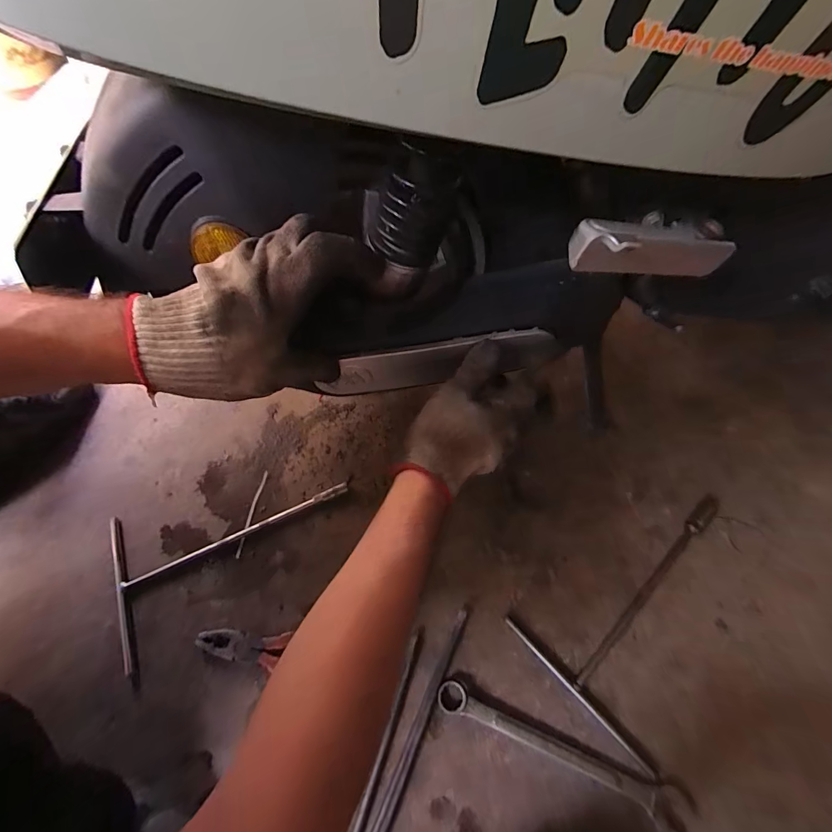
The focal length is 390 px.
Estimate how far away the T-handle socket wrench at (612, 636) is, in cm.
47.1
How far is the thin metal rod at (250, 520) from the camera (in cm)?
53.1
